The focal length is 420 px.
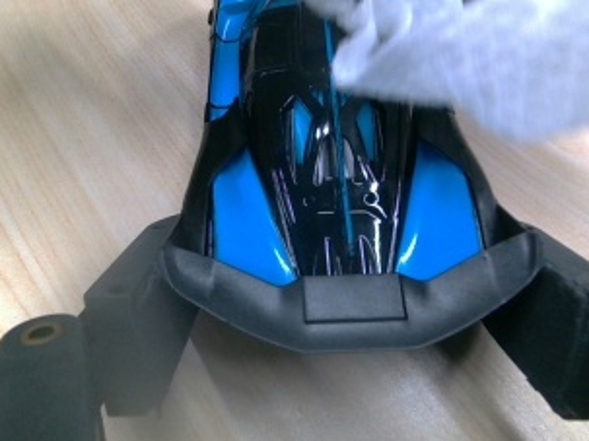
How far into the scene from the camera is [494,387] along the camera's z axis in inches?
3.76

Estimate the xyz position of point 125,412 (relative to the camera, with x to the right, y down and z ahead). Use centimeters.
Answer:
(-2.8, 3.1, 6.9)

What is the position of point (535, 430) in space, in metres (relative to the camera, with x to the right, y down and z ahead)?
(0.052, 0.046, 0.091)

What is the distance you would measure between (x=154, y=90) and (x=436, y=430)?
131mm

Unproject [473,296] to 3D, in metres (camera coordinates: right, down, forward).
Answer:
(0.027, 0.012, 0.064)

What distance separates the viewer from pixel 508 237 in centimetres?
7.4

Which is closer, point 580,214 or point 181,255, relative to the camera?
point 181,255

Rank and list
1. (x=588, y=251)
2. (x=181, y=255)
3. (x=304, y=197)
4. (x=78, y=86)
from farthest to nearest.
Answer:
(x=78, y=86), (x=588, y=251), (x=304, y=197), (x=181, y=255)

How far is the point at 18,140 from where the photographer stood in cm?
13.5

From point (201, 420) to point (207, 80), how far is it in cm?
10.8

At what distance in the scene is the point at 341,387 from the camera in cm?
9.6

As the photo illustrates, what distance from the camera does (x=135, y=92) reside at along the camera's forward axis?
145 mm

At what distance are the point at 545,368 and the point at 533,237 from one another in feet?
0.072

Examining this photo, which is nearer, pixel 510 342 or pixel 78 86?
pixel 510 342

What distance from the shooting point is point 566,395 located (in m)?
0.065

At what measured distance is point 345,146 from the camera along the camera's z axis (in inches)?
3.60

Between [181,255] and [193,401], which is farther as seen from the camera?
[193,401]

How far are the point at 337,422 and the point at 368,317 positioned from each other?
3.6 centimetres

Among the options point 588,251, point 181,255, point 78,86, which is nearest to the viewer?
point 181,255

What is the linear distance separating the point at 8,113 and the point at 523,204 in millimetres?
166

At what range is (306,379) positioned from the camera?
3.81 inches

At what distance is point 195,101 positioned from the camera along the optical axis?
142 millimetres

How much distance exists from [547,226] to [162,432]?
0.365ft
